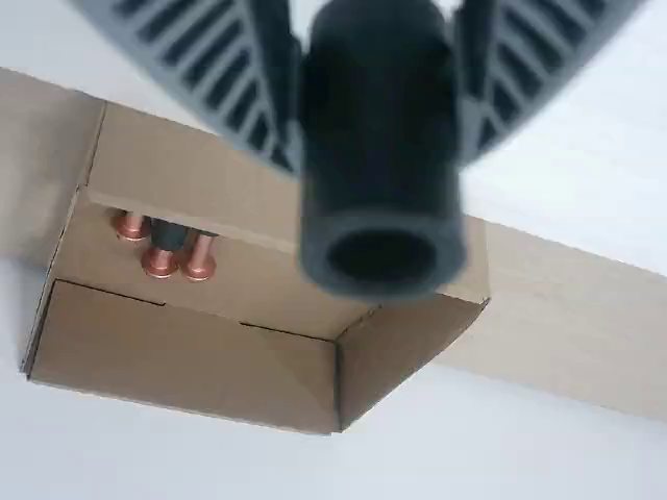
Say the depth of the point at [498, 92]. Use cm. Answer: 8.6
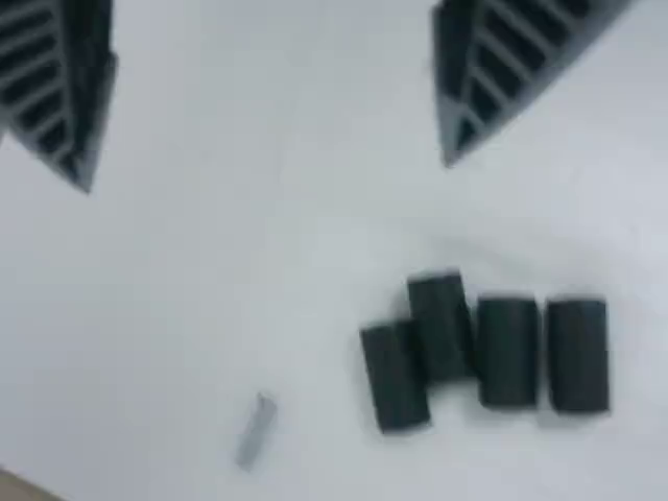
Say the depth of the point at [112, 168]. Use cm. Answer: 30.5
